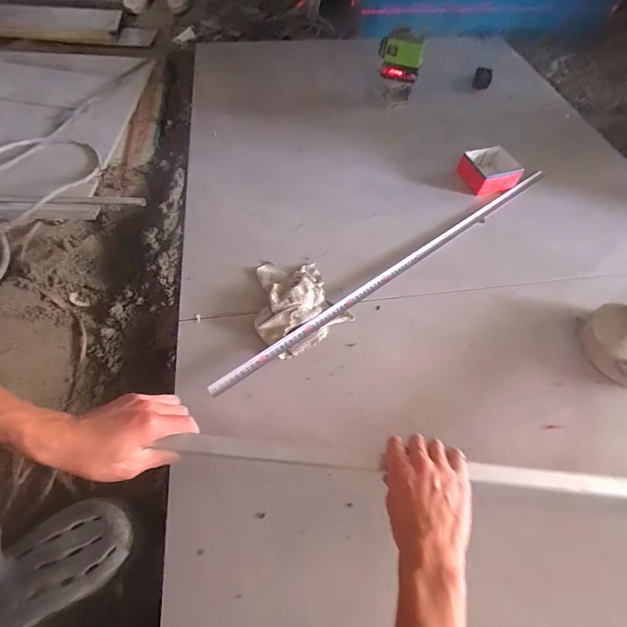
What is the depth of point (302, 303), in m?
0.641
